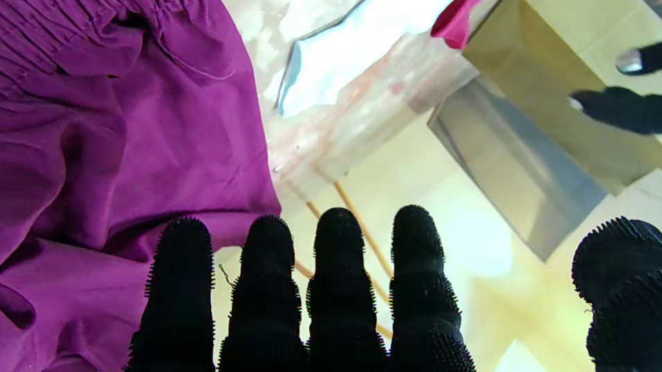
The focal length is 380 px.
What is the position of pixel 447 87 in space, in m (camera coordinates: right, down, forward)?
(0.215, -0.180, 0.678)

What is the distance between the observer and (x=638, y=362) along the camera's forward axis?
0.059 m

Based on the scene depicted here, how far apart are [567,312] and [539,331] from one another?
79 millimetres

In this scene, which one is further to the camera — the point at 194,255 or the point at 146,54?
the point at 146,54

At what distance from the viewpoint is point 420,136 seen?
75.3cm

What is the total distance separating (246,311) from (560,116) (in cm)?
47.6

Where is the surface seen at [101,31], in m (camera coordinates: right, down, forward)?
(-0.065, -0.044, 0.108)

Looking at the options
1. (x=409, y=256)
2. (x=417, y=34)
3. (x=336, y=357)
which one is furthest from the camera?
(x=417, y=34)

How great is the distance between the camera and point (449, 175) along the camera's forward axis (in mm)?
750

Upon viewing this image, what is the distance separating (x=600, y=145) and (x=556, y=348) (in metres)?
0.453

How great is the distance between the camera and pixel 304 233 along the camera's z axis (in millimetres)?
647

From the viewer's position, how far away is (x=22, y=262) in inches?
6.14

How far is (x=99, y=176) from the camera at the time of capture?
0.474ft

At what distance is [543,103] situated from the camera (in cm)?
45.1

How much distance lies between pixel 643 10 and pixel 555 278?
1.659ft

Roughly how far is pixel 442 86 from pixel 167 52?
0.559 meters

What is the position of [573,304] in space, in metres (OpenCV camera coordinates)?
(0.485, 0.235, 0.734)

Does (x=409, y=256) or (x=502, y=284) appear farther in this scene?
(x=502, y=284)

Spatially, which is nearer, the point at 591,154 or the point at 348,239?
the point at 348,239

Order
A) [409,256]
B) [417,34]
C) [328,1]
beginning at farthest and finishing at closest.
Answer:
[417,34], [328,1], [409,256]

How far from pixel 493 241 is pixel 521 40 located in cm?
43.3

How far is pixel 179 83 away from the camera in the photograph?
0.481 ft

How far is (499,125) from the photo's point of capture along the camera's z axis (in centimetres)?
81.1
